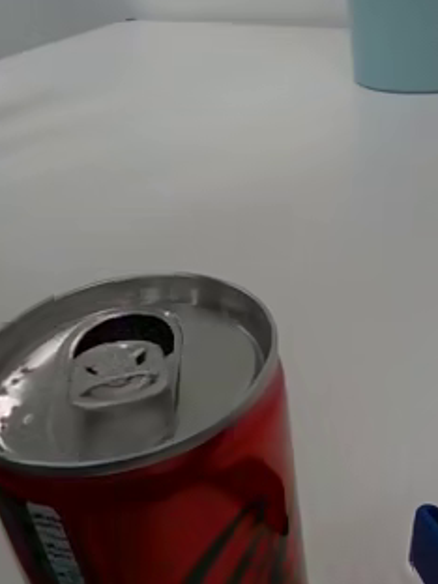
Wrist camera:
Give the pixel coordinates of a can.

(156,549)

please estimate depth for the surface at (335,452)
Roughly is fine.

24 centimetres

